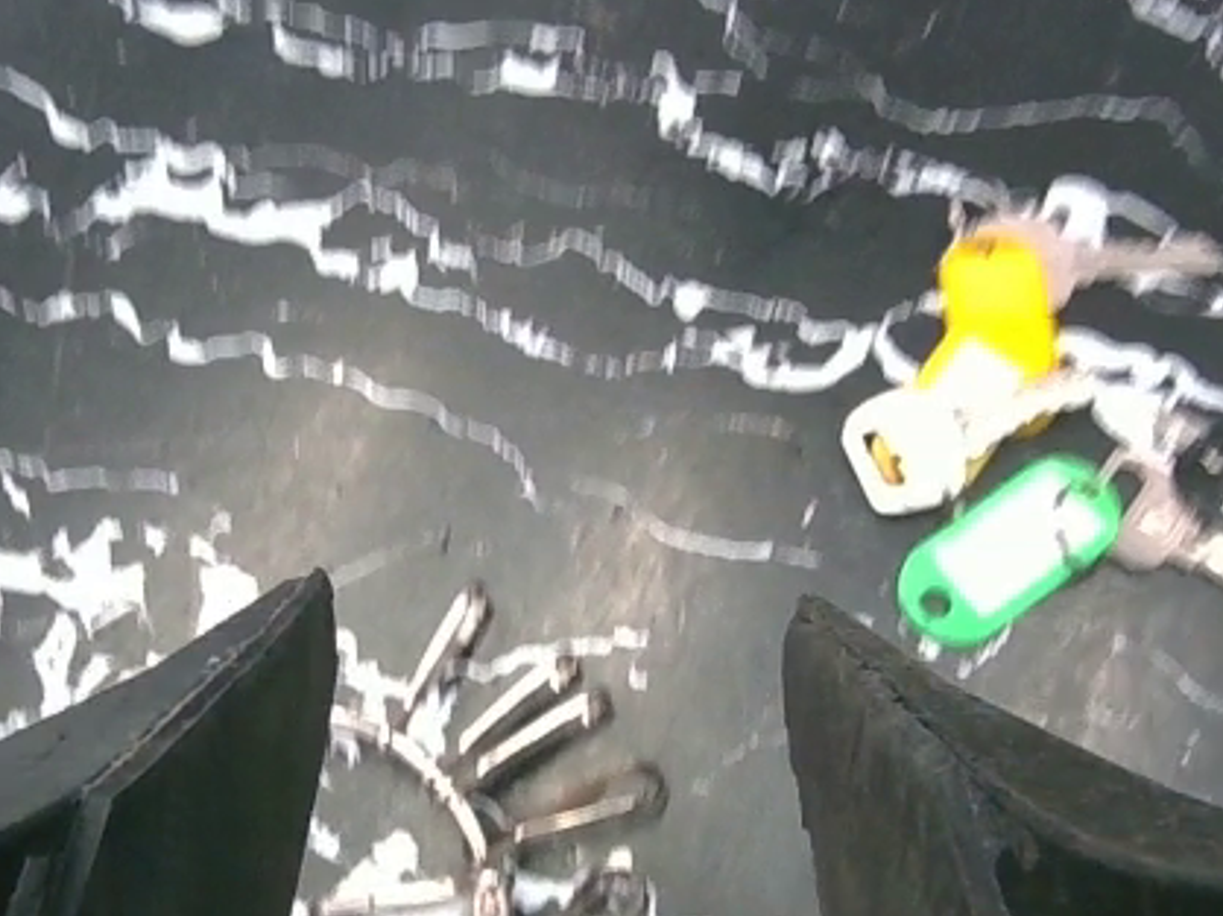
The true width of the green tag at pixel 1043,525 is 2.3 centimetres.
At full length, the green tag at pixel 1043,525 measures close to 4.9 centimetres.
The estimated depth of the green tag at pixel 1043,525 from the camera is 22.8 centimetres.
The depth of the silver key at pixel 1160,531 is 22.8 centimetres.
